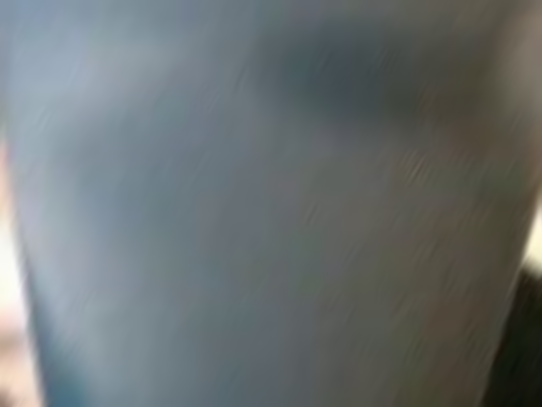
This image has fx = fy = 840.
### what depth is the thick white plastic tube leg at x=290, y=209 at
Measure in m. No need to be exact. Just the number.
0.06

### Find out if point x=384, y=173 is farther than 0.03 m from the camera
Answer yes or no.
Yes.

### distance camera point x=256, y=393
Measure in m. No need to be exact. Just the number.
0.07

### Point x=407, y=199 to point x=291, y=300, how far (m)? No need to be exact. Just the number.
0.01

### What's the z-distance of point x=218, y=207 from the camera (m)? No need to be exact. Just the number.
0.06

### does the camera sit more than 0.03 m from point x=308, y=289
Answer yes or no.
Yes.

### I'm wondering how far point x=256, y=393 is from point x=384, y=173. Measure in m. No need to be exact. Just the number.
0.02

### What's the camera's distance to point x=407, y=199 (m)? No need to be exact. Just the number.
0.06

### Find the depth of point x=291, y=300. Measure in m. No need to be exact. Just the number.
0.06

